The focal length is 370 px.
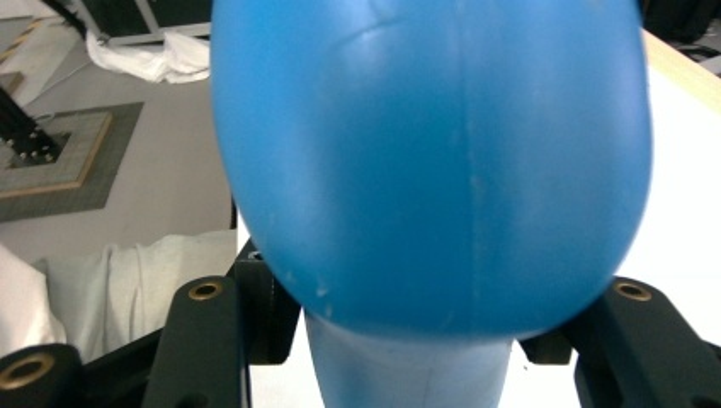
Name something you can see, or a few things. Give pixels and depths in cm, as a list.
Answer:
- bottle (434, 160): 4.6 cm

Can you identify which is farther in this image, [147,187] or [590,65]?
[147,187]

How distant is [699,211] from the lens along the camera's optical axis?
308mm

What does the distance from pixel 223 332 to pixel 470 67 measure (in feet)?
0.18

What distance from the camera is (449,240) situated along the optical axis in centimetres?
4.9

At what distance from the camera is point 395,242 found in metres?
0.05

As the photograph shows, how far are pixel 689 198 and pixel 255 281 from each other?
39.1cm

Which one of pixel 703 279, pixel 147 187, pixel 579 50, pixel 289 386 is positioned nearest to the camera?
pixel 579 50

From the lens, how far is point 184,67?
1596 mm

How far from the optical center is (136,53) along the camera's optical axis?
1.59 metres

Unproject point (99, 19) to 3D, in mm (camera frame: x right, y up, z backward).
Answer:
(-1069, 756, -1505)

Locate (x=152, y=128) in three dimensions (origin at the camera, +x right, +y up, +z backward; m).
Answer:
(-0.809, 0.293, -1.432)

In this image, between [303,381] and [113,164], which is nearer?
[303,381]

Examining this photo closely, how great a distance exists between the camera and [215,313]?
0.07 metres

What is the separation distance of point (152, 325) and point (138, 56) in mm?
1572

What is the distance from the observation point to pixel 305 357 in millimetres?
253

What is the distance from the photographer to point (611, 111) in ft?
0.16
